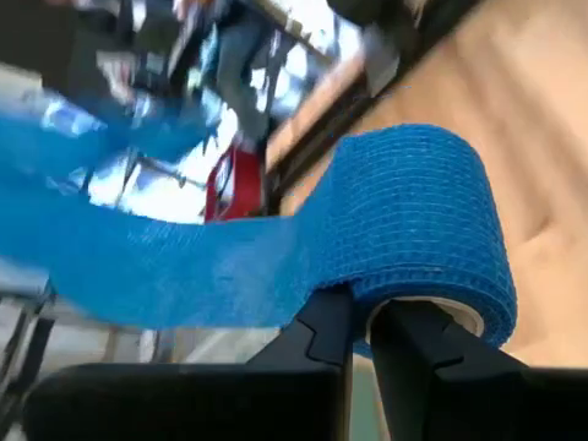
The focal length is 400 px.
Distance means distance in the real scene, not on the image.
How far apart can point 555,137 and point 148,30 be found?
7.059ft

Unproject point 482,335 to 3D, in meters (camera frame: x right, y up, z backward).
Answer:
(0.047, -0.029, -0.096)

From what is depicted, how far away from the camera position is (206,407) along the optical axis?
0.035 m

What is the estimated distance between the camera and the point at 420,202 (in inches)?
3.74

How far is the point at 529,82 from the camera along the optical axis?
0.391 metres

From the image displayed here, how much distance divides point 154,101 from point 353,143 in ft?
7.219

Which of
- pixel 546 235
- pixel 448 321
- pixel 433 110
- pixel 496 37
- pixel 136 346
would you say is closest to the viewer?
pixel 448 321

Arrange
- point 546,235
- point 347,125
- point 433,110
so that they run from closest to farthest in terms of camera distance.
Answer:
point 546,235 → point 433,110 → point 347,125

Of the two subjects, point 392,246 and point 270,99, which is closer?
point 392,246

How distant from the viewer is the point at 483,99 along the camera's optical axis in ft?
1.437

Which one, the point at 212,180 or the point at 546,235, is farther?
the point at 212,180

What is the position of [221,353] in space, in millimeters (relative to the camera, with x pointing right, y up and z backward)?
(-75, -138, -414)

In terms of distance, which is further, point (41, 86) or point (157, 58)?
point (41, 86)

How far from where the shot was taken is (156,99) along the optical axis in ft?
6.864

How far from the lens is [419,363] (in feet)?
0.200

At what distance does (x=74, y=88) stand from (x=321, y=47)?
215.6 cm

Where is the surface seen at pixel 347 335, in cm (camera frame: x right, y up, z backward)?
(1.0, -2.0, -7.0)

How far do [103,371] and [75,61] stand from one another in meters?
3.692

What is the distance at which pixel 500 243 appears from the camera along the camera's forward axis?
98mm

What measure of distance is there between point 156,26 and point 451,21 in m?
1.904

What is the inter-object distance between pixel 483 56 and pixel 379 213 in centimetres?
45.5

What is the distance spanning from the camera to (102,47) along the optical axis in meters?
2.902

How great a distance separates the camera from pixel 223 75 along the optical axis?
241.7 cm
